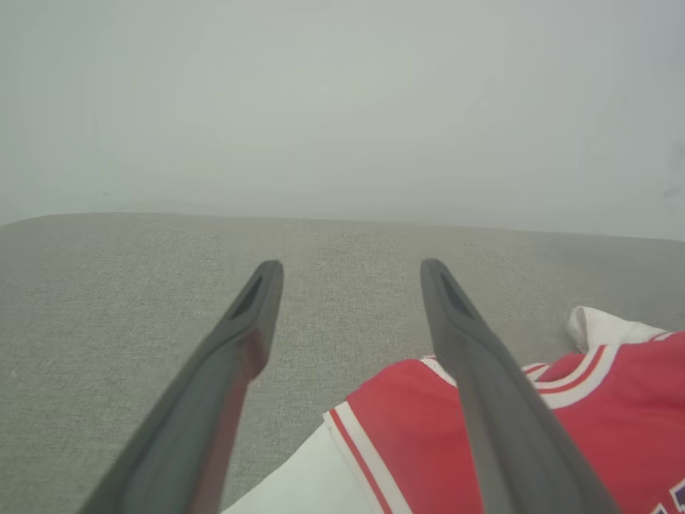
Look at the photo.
Prompt: Work out how far the spot at 642,431 is from the camera's viewpoint. Answer in a sentence.
Response: The spot at 642,431 has a depth from the camera of 0.192 meters.

Prompt: How far is the spot at 642,431 from the spot at 124,298? Answer in a sentence.
Response: The straight-line distance between the spot at 642,431 and the spot at 124,298 is 0.393 meters.

Prompt: What's the camera depth reading for the spot at 403,462? Answer in a sentence.
Response: Seen from the camera, the spot at 403,462 lies at a depth of 0.198 meters.

